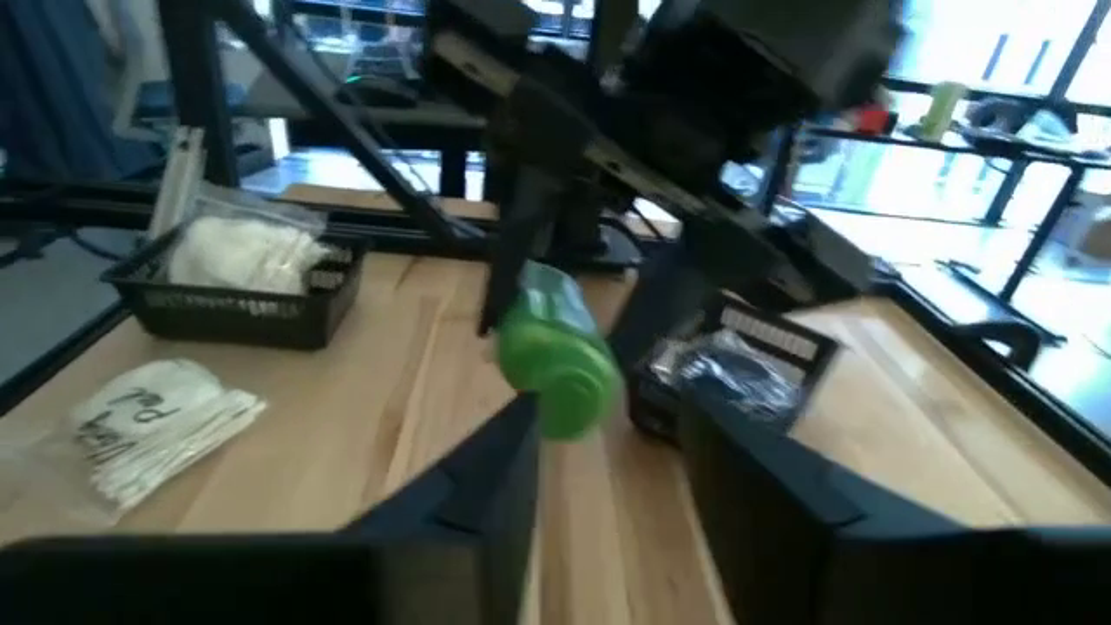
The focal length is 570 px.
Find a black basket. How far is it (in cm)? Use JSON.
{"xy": [186, 313], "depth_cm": 39.4}
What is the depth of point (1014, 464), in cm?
40.6
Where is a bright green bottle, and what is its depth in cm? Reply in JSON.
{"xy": [558, 363], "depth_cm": 14.6}
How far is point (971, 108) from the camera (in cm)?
228.9
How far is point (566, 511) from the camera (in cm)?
32.1
